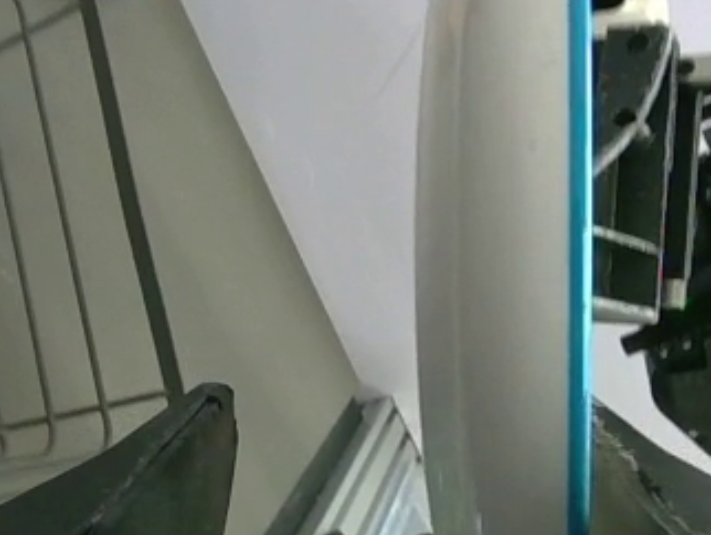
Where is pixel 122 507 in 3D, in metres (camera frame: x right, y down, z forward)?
(-0.024, 0.025, 0.090)

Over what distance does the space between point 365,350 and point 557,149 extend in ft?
2.489

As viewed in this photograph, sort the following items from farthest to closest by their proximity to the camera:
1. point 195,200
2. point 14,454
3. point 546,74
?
point 195,200, point 14,454, point 546,74

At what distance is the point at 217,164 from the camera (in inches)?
28.43

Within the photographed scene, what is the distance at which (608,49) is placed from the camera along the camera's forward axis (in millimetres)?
291

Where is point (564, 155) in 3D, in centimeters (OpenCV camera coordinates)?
(2.4, -1.3, 9.7)

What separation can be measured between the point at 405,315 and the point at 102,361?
1.218 feet

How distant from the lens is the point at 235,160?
755 millimetres

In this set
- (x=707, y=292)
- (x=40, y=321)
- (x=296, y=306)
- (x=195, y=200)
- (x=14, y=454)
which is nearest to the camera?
(x=707, y=292)

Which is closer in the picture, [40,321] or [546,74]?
[546,74]

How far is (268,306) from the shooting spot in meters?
0.718

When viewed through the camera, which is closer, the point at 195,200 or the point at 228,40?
the point at 195,200

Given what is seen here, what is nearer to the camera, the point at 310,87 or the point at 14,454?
the point at 14,454

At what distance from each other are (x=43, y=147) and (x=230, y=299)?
19.4 centimetres

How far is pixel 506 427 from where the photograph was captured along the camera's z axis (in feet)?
0.334

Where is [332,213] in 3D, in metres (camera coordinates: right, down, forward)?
(-0.021, -0.050, 0.812)

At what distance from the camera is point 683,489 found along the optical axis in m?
0.093

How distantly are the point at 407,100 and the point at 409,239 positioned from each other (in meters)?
0.128

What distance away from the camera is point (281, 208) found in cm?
82.3

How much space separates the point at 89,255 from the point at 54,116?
0.092 metres

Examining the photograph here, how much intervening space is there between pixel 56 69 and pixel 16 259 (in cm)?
15.1

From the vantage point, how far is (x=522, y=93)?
0.098m

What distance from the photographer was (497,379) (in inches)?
4.00
